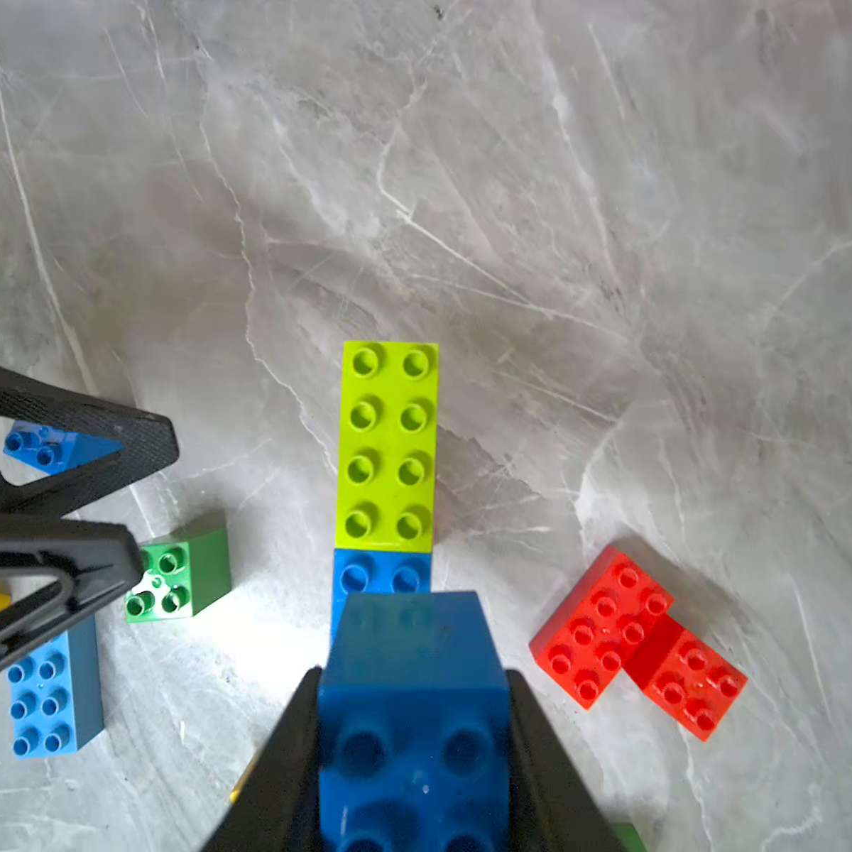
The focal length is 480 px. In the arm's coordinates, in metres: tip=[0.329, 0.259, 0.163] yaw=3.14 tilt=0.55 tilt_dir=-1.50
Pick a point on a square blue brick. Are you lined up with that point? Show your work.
Square blue brick: pixel (371, 572)
Spot straight below the gripper: (417, 698)
Error right in the image ≈ -0.017 m
Error up in the image ≈ 0.012 m
Image right, in the arm's axes = (cos(yaw), sin(yaw)) = (cos(3.14), sin(3.14)) = (-1.000, 0.002)
Image up, in the arm's axes = (-sin(yaw), cos(yaw)) = (-0.002, -1.000)
Move = error right × image right + error up × image up = -0.017 × (-1.000, 0.002) + 0.012 × (-0.002, -1.000) = (0.017, -0.012) m
Goal = tip + move = (0.329, 0.259) + (0.017, -0.012) = (0.346, 0.247) m
Length of the move = √(0.017² + (-0.012)²) = 0.021 m
Lined up (within 0.02 m)? 0.021 ≥ 0.02, so no
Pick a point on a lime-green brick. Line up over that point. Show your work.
Lime-green brick: pixel (390, 374)
Spot straight below the gripper: (417, 698)
Error right in the image ≈ -0.011 m
Error up in the image ≈ 0.071 m
Image right, in the arm's axes = (cos(yaw), sin(yaw)) = (cos(3.14), sin(3.14)) = (-1.000, 0.002)
Image up, in the arm's axes = (-sin(yaw), cos(yaw)) = (-0.002, -1.000)
Move = error right × image right + error up × image up = -0.011 × (-1.000, 0.002) + 0.071 × (-0.002, -1.000) = (0.011, -0.071) m
Goal = tip + move = (0.329, 0.259) + (0.011, -0.071) = (0.340, 0.188) m
Length of the move = √(0.011² + (-0.071)²) = 0.072 m
Already lined up (within 0.02 m)? 0.072 ≥ 0.02, so no
